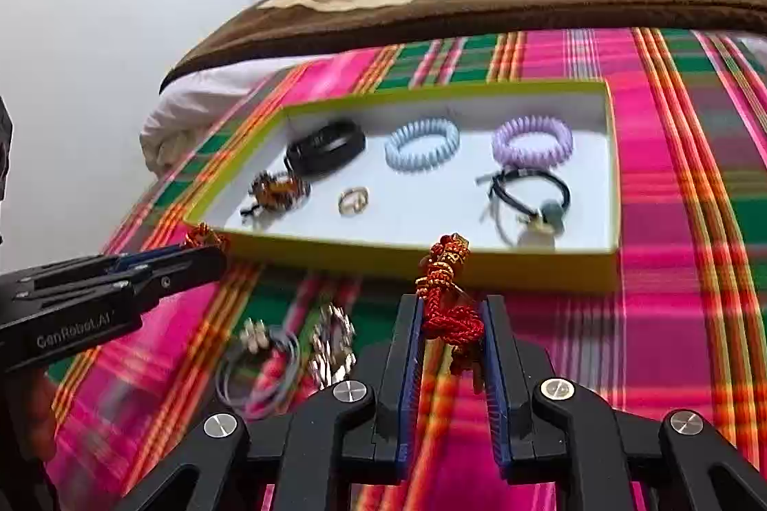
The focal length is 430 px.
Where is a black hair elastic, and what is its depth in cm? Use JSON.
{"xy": [303, 161], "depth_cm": 30.4}
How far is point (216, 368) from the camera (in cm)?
20.3
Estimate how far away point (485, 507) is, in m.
0.131
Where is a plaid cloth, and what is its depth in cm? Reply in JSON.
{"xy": [739, 313], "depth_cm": 16.0}
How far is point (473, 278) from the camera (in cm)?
20.2
